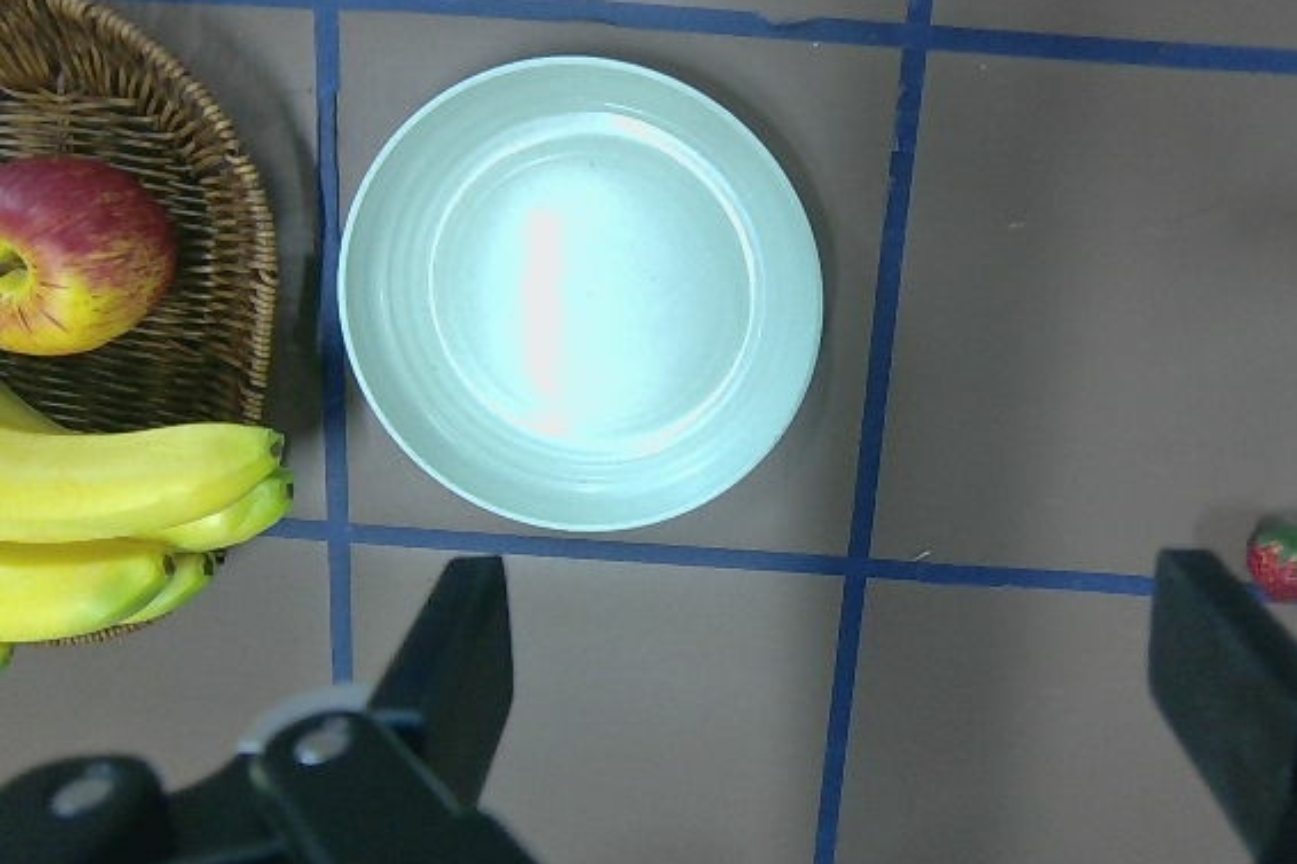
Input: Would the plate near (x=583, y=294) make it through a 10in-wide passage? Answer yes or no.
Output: yes
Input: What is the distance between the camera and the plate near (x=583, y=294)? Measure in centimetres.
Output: roughly 45.3cm
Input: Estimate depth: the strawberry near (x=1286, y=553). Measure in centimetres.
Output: roughly 46.6cm
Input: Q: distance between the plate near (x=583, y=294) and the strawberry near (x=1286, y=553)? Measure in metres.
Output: roughly 0.324m
